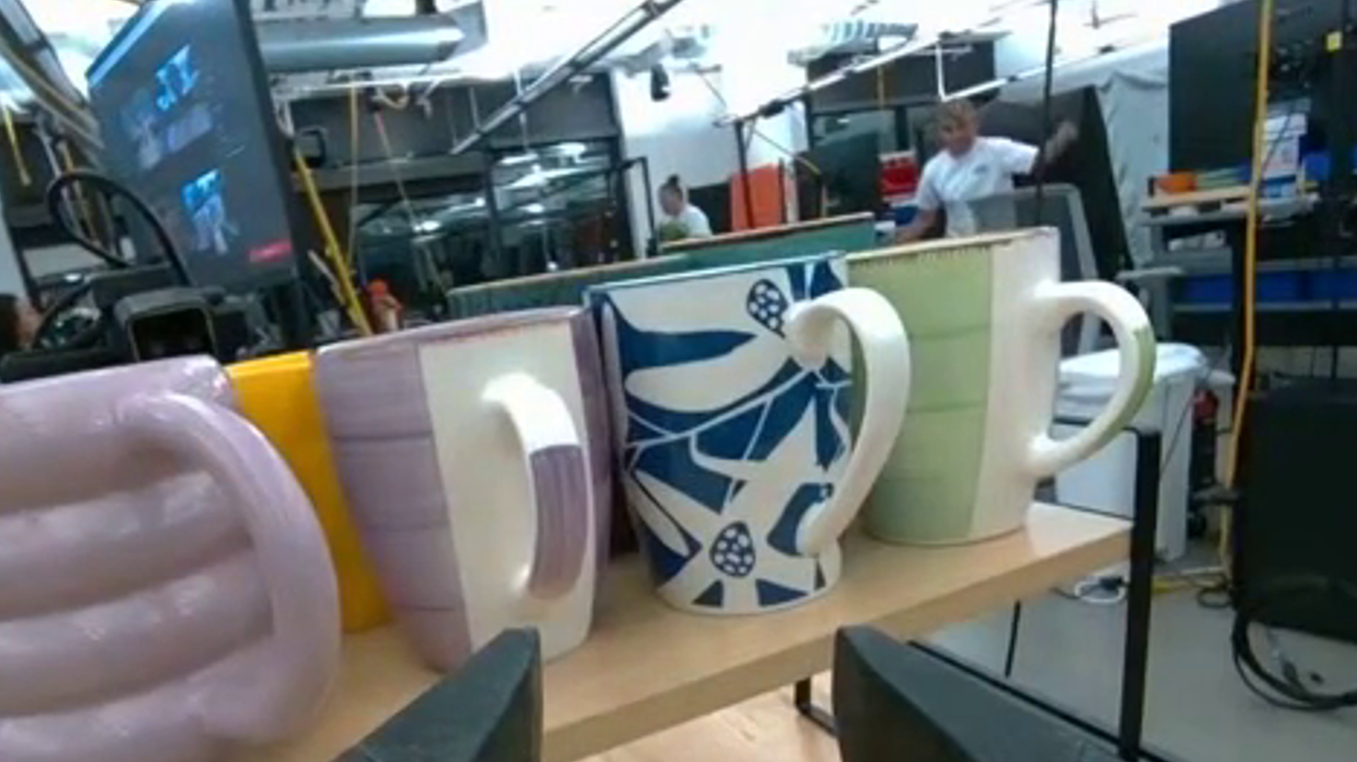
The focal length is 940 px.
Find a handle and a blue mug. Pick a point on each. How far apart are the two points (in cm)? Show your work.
Handle: at (852, 306), depth: about 25.2 cm
Blue mug: at (748, 463), depth: about 28.3 cm
Offset in the image plane: about 4.7 cm
Depth offset = 28.3 - 25.2 = 3.1 cm
Distance = sqrt(offset in the image plane^2 + depth offset^2) = sqrt(4.7^2 + 3.1^2) = 5.6 cm
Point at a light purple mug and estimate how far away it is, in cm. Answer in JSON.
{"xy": [114, 556], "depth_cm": 21.9}
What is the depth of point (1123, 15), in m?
4.014
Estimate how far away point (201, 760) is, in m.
0.236
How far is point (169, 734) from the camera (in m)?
0.229
